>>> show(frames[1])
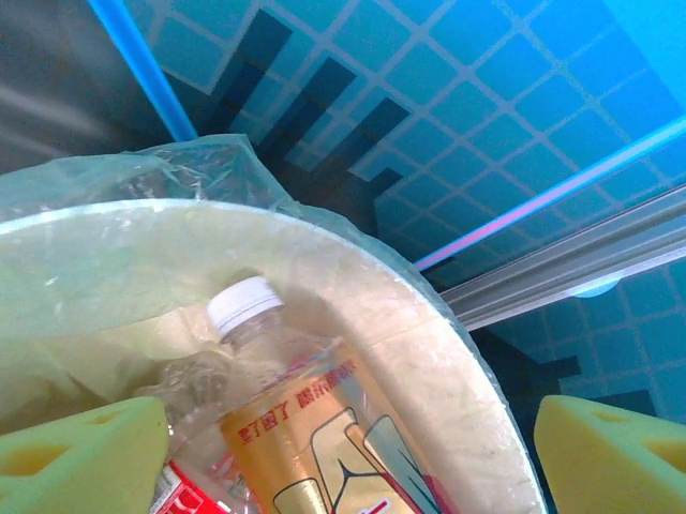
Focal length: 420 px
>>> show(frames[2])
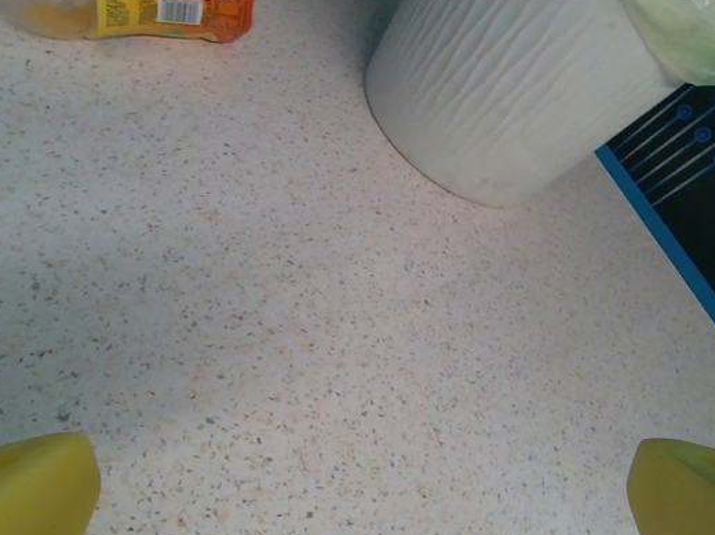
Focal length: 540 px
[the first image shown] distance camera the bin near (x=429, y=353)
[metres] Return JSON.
{"answer_m": 0.199}
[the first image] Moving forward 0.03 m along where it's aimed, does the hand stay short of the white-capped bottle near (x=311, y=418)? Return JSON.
{"answer": true}
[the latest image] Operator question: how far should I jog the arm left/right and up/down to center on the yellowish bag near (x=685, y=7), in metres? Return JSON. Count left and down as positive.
{"left_m": -0.190, "down_m": -0.067}
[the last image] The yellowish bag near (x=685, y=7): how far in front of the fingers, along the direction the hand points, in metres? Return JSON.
{"answer_m": 0.286}
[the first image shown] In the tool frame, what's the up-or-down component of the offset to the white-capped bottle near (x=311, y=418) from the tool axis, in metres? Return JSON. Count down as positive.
{"down_m": 0.043}
